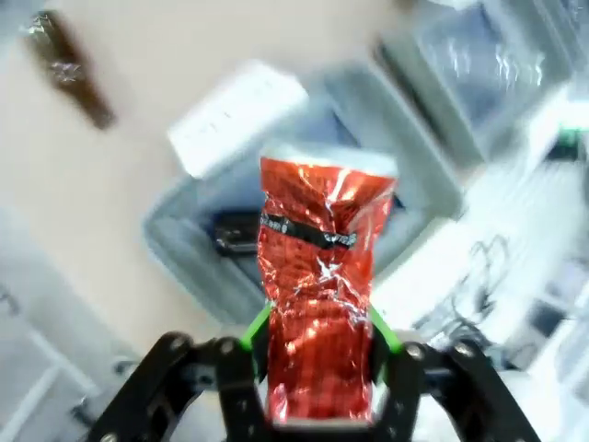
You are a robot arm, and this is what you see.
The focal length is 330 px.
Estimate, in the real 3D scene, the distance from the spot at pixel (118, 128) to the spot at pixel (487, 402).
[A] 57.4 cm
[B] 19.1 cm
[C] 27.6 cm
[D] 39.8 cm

D

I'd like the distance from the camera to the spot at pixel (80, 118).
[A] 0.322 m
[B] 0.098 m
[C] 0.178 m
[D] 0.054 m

A

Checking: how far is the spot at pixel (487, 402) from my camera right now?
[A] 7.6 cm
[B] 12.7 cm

A

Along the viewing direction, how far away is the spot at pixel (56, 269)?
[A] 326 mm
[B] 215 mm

A

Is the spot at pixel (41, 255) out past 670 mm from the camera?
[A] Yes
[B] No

B

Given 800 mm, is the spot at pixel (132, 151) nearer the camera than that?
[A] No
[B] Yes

B

